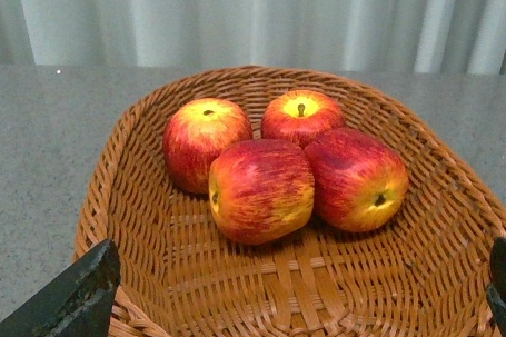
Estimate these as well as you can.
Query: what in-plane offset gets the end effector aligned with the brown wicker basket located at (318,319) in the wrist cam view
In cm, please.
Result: Right: 2.6cm, down: 13.7cm.
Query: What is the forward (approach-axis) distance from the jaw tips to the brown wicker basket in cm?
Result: 9.1cm.
